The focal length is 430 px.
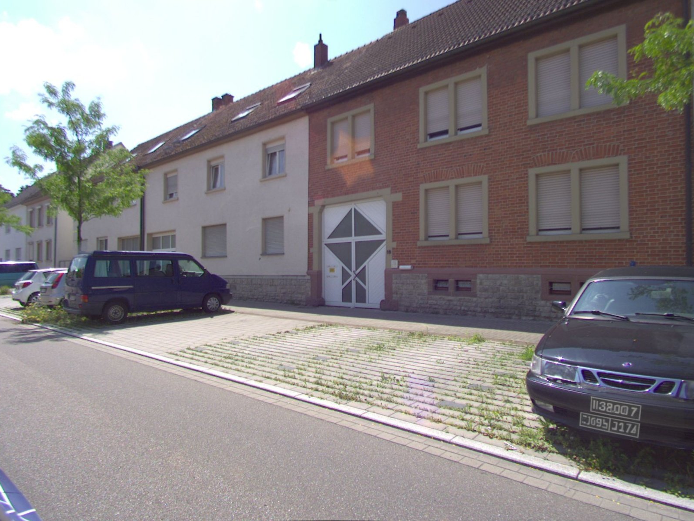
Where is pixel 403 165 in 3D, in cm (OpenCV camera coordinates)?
(174, -286, 1346)

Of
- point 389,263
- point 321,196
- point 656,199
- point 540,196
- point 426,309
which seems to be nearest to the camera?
point 656,199

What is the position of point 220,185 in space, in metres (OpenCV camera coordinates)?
(-5.98, -3.45, 20.28)

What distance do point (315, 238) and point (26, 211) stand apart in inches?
1470

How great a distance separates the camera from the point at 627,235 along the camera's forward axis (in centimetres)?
974

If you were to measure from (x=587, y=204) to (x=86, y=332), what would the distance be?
484 inches

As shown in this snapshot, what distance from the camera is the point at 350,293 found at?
680 inches

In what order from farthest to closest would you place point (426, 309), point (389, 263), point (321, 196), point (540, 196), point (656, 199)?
point (321, 196), point (389, 263), point (426, 309), point (540, 196), point (656, 199)

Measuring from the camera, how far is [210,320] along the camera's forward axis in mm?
11759

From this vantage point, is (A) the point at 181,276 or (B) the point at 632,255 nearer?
(B) the point at 632,255

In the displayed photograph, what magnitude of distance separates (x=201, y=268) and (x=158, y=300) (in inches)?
65.2

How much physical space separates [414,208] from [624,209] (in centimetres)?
538

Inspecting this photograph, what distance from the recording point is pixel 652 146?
9.50 meters

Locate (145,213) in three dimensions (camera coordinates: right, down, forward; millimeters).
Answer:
(-11458, -2589, 24326)

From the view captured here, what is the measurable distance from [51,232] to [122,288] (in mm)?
29359

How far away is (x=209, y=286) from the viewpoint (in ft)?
44.4

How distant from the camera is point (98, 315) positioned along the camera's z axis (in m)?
12.5

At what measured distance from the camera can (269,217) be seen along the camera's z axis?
1762 cm

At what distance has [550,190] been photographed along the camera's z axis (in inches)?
431

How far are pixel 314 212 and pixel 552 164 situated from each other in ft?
26.7

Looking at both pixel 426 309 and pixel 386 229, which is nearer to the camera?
pixel 426 309

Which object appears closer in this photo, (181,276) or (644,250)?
(644,250)

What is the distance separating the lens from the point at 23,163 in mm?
12975
